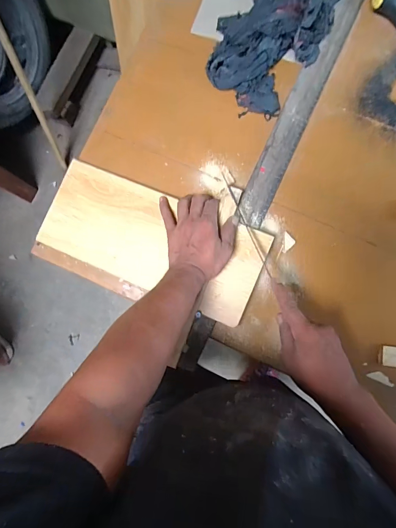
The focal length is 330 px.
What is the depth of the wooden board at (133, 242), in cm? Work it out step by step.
Edges: (51, 204), (253, 289)
Real span ≈ 36.6 cm
Span in pixels = √((253 - 51)² + (289 - 204)²) = 219 px
Depth = focal length × real span / span in pixels = 330 × 36.6 / 219 = 55.2 cm
